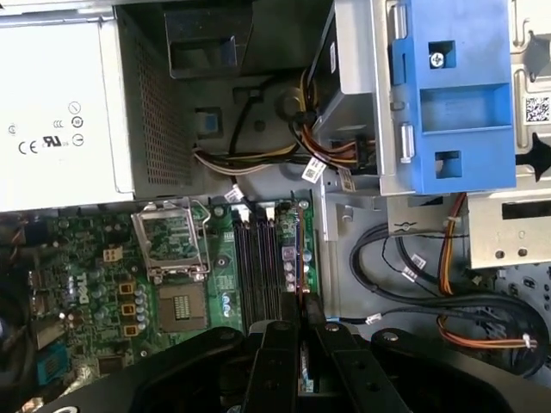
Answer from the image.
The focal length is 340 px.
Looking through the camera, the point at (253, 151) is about 294 millimetres away.
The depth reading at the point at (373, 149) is 270 millimetres.
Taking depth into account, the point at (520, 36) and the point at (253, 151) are 197 millimetres apart.
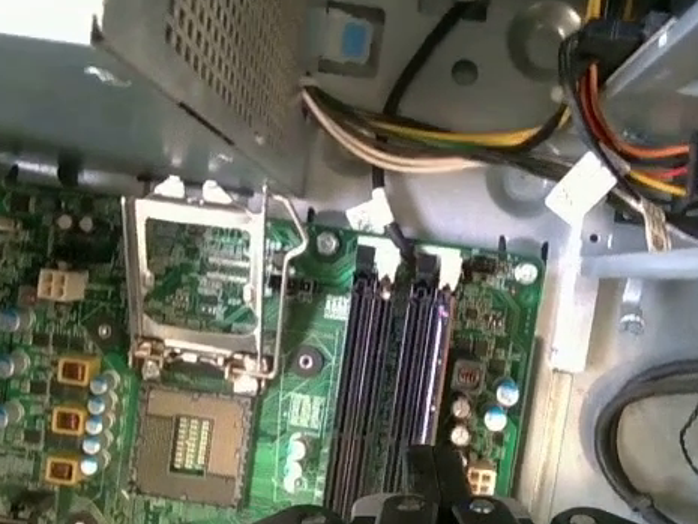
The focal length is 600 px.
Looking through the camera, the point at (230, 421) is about 216 millimetres away.
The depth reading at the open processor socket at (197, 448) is 219 millimetres.
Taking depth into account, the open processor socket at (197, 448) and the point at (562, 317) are 144 millimetres apart.
